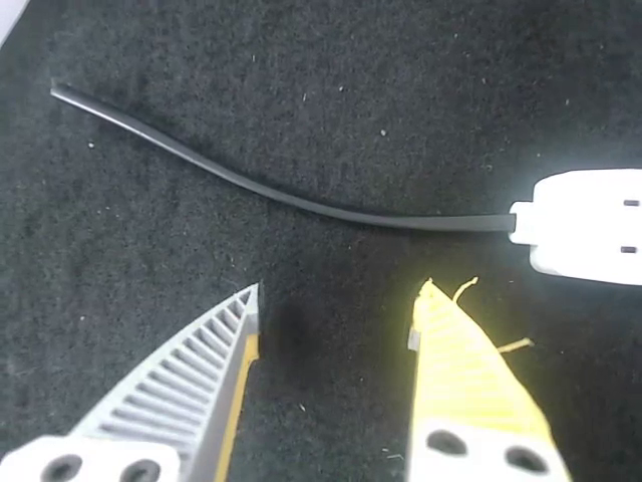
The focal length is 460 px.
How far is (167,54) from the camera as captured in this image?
0.134m

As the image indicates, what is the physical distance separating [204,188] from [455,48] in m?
0.085

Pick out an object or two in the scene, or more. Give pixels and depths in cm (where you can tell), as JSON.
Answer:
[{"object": "thin black cable", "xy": [251, 186]}, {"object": "white rectangular outlet socket", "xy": [586, 226], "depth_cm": 11.6}]

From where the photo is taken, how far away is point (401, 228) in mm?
133

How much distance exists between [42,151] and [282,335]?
0.087 meters

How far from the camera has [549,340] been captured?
0.436 feet

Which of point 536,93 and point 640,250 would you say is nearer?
point 640,250

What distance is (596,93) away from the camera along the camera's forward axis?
13.5cm

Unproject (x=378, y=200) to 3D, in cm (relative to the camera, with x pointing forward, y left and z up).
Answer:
(13.3, -2.0, 1.0)

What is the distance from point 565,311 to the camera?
0.437 feet

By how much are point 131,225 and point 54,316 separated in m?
0.034

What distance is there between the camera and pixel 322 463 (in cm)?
13.2

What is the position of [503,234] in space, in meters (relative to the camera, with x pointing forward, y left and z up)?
(0.133, -0.056, 0.000)

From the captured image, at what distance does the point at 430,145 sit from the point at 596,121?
4.9 centimetres

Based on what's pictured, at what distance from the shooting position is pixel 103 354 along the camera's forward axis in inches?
5.16

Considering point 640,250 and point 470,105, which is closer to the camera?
point 640,250

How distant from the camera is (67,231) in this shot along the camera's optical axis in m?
0.132
